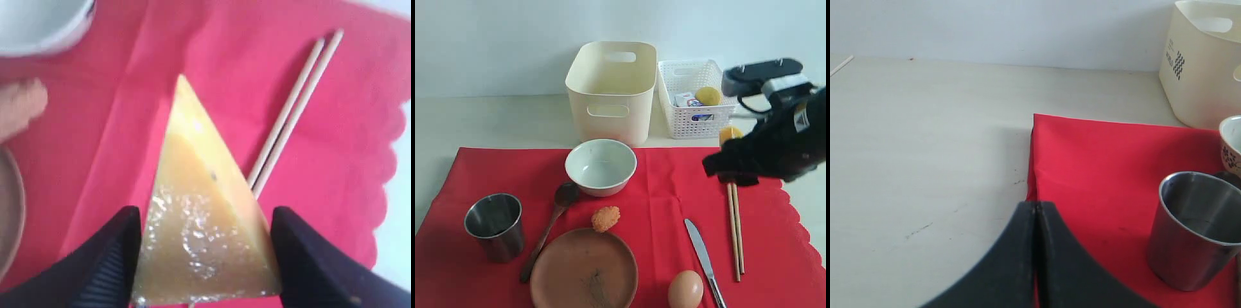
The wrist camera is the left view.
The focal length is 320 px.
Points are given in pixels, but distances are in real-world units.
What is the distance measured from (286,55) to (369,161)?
11.6cm

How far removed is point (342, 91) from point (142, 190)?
0.194 m

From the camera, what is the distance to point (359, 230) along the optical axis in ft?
0.875

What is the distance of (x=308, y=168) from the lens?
27.2cm

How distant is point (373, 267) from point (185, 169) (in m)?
0.244

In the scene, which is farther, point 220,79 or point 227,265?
point 220,79

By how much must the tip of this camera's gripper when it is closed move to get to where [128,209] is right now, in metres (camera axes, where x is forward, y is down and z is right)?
(-0.009, -0.010, -0.028)

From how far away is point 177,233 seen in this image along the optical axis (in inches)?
3.61

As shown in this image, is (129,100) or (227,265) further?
(129,100)

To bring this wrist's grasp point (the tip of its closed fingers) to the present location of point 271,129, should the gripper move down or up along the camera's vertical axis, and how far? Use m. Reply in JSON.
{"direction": "up", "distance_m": 0.045}

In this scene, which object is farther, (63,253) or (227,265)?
(63,253)

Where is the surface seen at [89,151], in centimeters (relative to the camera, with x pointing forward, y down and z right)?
(27.4, 0.8, -9.9)

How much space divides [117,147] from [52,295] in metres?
0.217

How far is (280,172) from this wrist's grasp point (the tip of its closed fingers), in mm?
165

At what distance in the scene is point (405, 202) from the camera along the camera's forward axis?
0.890ft

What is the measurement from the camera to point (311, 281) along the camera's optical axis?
78 millimetres

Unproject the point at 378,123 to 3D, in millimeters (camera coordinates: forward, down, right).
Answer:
(277, -16, 151)

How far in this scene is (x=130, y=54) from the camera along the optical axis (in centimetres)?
28.4

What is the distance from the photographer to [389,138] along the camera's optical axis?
0.277 meters

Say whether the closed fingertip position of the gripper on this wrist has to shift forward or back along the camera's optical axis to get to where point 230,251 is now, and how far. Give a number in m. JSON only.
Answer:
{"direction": "back", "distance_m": 0.032}

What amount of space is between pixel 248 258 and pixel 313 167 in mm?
209

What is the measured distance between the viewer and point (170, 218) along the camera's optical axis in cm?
9.3

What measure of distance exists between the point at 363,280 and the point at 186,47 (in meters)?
0.250

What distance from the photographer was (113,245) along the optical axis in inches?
3.46

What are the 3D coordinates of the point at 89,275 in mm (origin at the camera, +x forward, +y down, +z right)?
(71, 30, -26)
